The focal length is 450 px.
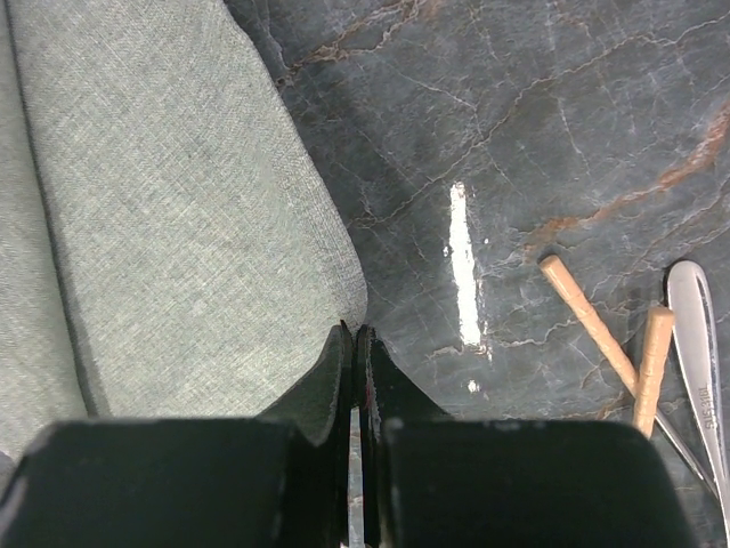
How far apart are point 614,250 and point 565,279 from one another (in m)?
0.02

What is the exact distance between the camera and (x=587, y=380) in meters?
0.19

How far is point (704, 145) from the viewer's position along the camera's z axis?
0.525 feet

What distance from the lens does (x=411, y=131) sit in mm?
168

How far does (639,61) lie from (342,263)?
0.12 meters

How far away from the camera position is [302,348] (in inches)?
7.70

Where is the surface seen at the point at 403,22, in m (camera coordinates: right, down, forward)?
(0.014, -0.090, 0.158)

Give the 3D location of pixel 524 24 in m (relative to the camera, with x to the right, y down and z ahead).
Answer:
(0.056, -0.087, 0.154)

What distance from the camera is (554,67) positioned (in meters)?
0.16

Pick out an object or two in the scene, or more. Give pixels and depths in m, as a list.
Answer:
- utensils (587, 323): 0.177 m

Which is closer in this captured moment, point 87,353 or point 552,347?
point 552,347

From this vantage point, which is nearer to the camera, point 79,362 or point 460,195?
point 460,195

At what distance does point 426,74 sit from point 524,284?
9.0 centimetres

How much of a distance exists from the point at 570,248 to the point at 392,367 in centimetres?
10.7

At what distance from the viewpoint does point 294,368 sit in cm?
20.0

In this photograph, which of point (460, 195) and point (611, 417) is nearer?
point (460, 195)

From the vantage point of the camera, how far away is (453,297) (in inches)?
7.33

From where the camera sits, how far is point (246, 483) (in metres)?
0.03
